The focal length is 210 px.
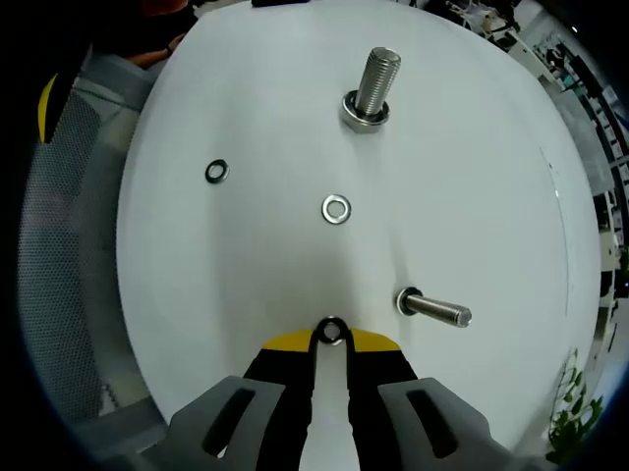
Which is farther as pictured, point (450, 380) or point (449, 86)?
point (449, 86)

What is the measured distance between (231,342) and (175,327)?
0.153 ft

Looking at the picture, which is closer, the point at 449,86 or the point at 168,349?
the point at 168,349

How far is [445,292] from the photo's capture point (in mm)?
128

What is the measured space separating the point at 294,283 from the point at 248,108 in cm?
14.1

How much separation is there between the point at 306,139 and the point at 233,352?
0.508ft

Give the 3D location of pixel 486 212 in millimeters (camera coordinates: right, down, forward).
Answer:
(142, -24, 139)

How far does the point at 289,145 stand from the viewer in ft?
0.443

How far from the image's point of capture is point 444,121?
0.150 meters

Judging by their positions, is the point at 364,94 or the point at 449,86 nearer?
the point at 364,94

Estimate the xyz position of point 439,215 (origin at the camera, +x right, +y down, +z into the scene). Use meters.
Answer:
(0.086, -0.018, 0.135)

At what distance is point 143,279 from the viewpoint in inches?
4.58

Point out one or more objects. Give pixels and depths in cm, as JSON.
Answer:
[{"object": "washer", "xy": [332, 331], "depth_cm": 12.0}]

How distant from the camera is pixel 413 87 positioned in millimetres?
153

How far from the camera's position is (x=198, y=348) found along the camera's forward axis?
4.44 inches

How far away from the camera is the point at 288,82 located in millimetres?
144

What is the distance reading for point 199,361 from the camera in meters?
0.111

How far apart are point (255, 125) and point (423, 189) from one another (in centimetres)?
13.5
